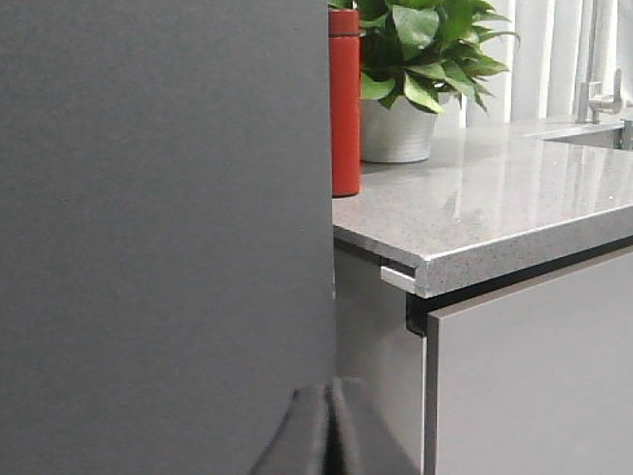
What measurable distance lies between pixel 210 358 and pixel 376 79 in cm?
72.0

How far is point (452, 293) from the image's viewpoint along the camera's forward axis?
692 millimetres

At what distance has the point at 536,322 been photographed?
0.756 metres

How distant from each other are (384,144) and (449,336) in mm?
522

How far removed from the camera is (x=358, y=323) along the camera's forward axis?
0.768 m

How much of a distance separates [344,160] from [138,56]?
512 mm

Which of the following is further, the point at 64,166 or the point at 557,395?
the point at 557,395

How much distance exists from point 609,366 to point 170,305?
0.680 m

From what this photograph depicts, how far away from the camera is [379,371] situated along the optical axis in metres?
0.753

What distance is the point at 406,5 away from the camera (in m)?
1.047

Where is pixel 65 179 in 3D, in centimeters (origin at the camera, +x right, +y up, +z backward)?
(-14.3, 3.3, -36.8)

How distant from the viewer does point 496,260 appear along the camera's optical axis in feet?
2.267

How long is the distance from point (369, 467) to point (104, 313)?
0.352 meters

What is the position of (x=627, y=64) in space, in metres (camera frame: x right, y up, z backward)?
(0.985, 0.548, -2.044)

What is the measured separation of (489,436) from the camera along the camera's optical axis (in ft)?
2.494

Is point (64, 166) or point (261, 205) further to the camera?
point (261, 205)

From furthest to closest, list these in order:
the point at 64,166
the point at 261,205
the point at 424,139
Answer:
the point at 424,139 → the point at 261,205 → the point at 64,166

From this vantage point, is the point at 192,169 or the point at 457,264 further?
the point at 457,264

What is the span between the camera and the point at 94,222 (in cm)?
38.6

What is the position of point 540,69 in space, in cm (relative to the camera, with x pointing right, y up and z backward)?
(61.0, 45.7, -175.5)

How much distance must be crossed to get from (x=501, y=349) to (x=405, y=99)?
1.666 feet

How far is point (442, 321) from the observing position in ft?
2.161

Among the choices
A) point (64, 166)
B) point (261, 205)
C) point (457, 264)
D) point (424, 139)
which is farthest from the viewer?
point (424, 139)
